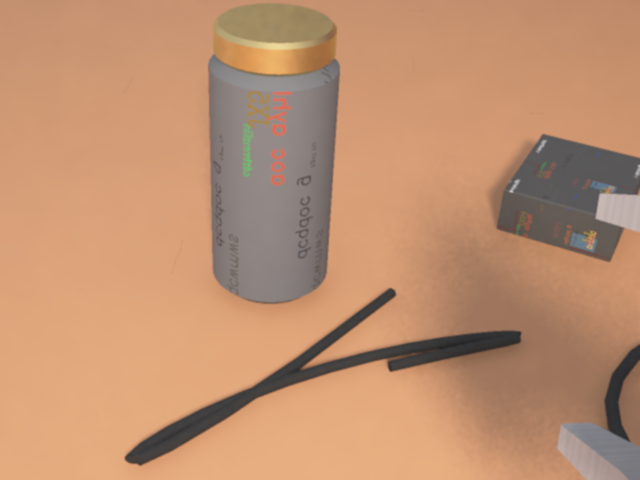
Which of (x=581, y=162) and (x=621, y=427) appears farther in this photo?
(x=581, y=162)

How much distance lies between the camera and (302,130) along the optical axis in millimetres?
392

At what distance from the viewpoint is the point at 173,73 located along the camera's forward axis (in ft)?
2.252

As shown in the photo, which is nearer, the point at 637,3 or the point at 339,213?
the point at 339,213

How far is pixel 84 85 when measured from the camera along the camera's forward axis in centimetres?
66.0

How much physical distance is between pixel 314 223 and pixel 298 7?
0.101 m

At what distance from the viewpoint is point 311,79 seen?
0.384 metres

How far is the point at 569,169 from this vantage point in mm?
527

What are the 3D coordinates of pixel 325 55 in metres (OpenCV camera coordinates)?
(0.002, -0.080, 0.384)

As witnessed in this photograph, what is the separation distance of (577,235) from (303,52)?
209 millimetres

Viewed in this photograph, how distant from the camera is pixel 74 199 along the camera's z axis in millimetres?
524

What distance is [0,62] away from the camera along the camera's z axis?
68.8 centimetres

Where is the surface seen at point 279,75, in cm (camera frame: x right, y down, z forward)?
(-1.7, -7.0, 37.8)

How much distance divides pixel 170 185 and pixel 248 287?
5.23 inches

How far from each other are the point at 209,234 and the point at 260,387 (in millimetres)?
134

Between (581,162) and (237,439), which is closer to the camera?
(237,439)

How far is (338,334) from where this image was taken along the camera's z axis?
1.391ft
